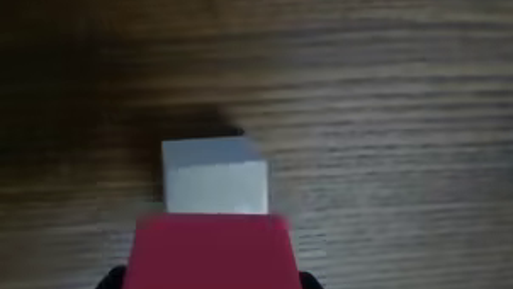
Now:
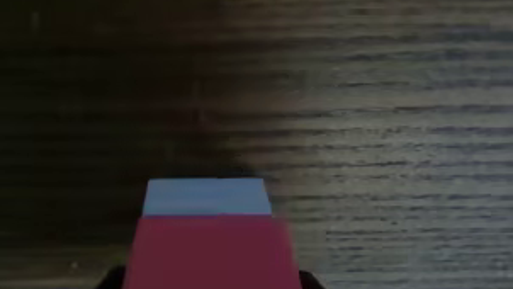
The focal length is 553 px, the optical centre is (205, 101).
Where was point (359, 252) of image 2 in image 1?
[322, 193]
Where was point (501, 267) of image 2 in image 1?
[428, 201]
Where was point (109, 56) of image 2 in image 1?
[133, 47]
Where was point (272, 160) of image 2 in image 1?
[256, 123]
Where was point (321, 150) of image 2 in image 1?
[291, 114]
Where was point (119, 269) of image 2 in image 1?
on the gripper
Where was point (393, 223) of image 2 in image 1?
[346, 169]
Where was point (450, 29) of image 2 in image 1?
[377, 22]
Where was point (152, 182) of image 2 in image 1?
[166, 142]
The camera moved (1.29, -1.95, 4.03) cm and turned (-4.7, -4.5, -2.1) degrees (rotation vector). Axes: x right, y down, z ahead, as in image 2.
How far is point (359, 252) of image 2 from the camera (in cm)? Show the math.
Same point in image 1: (322, 193)
Lens distortion: small
Corrected for the turn = (322, 193) rotated by (4.7, 4.5, 2.1) degrees = (364, 153)
Shift in y = 153 - 252 = -99 px
Pixels from centre = 153 - 101 = 52 px
Depth = (focal length × move down - pixels from centre × move ahead) / shift = (553 × (-1.95) - 52 × 4.03) / (-99) = (-1078.35 - 209.56) / (-99) = -1287.91 / (-99) = 13.0 cm
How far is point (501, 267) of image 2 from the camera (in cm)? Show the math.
Same point in image 1: (428, 201)
Lens distortion: small
Corrected for the turn = (428, 201) rotated by (4.7, 4.5, 2.1) degrees = (474, 166)
Shift in y = 166 - 267 = -101 px
Pixels from centre = 166 - 101 = 65 px
Depth = (focal length × move down - pixels from centre × move ahead) / shift = (553 × (-1.95) - 65 × 4.03) / (-101) = (-1078.35 - 261.95) / (-101) = -1340.3 / (-101) = 13.3 cm
